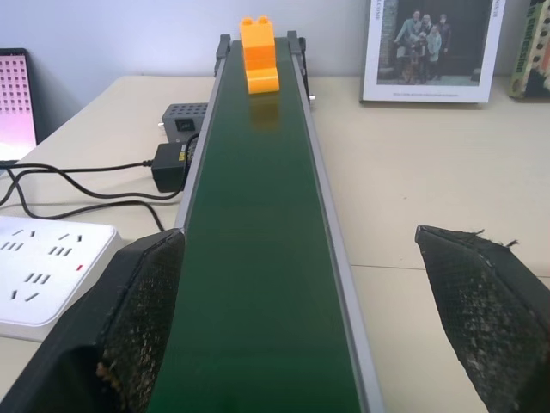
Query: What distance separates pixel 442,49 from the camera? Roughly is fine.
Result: Looking through the camera, pixel 442,49 is about 18 inches away.
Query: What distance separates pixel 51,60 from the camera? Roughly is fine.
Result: Looking through the camera, pixel 51,60 is about 25 inches away.
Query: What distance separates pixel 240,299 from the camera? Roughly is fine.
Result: Looking through the camera, pixel 240,299 is about 6 inches away.
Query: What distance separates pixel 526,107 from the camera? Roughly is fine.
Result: Looking through the camera, pixel 526,107 is about 18 inches away.
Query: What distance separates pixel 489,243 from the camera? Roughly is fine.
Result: Looking through the camera, pixel 489,243 is about 3 inches away.
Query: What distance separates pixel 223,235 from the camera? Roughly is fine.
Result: Looking through the camera, pixel 223,235 is about 8 inches away.
